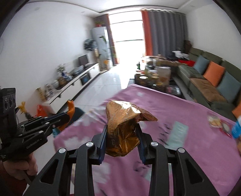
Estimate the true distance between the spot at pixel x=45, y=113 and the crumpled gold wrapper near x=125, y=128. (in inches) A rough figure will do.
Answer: 72 inches
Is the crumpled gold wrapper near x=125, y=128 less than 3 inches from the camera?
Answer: No
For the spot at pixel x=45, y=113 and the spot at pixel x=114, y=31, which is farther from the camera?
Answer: The spot at pixel x=114, y=31
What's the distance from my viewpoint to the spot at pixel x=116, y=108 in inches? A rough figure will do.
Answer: 5 inches
